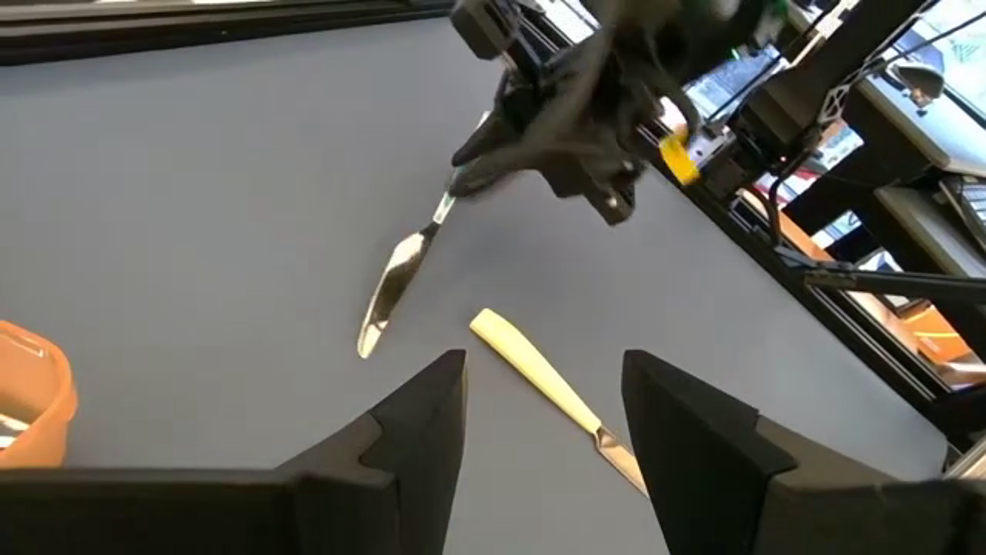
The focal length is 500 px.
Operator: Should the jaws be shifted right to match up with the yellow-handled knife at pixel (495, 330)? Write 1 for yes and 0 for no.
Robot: 0
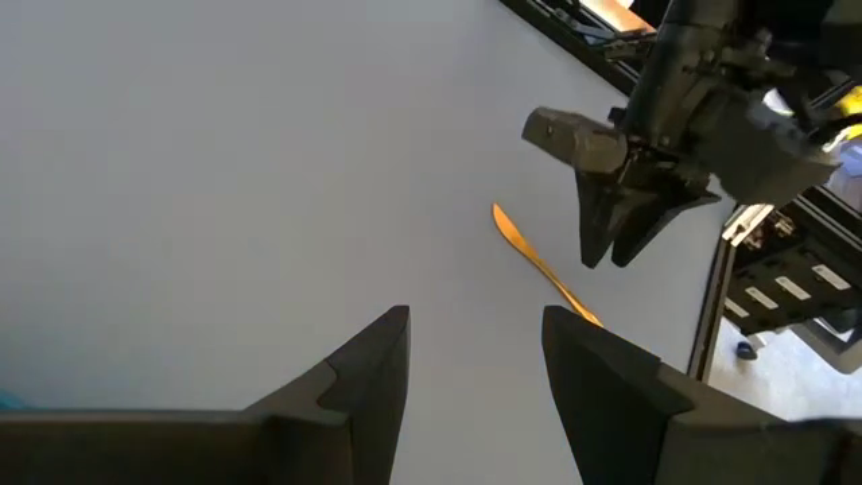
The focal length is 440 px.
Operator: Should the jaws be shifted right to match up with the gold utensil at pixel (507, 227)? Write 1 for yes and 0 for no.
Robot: 1
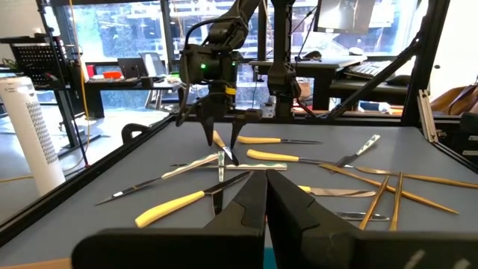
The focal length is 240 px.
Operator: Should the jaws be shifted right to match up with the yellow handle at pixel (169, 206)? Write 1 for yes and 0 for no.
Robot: 0
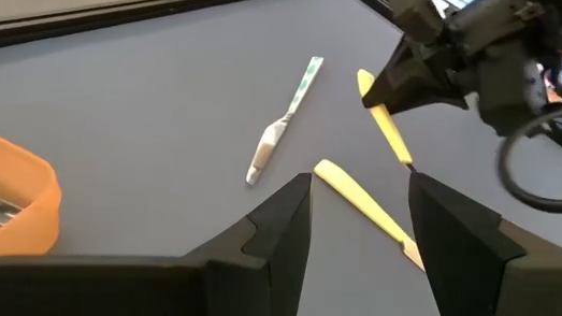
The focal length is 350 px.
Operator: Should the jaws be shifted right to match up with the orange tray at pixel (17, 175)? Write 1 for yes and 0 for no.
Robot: 0
